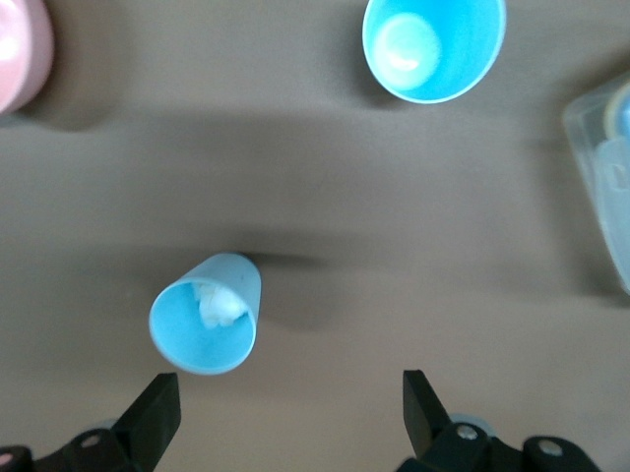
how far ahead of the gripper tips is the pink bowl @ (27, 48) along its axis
roughly 0.126 meters

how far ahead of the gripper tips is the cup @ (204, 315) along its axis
roughly 0.164 meters

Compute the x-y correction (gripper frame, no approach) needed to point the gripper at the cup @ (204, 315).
left 0.085 meters, down 0.027 meters

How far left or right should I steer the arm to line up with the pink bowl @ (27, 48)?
left 0.193 meters

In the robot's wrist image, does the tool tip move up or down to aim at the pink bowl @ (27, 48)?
up

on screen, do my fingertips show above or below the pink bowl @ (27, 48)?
below

